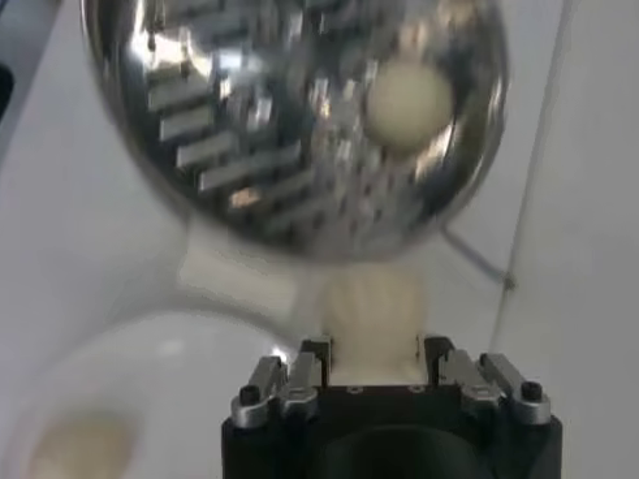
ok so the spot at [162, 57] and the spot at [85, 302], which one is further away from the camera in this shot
spot at [85, 302]
